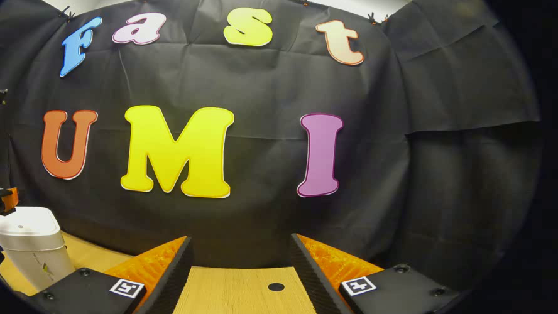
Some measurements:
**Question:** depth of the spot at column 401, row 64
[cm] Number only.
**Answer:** 81.2

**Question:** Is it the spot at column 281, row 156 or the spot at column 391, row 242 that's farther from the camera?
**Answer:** spot at column 391, row 242

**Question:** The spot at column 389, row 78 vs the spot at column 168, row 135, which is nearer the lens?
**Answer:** spot at column 168, row 135

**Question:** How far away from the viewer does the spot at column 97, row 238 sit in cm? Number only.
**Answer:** 46.9

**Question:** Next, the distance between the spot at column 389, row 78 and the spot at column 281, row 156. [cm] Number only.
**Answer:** 69.4

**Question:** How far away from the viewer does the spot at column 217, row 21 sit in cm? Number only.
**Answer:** 59.4

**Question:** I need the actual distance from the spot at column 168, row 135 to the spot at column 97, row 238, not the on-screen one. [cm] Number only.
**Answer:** 57.3

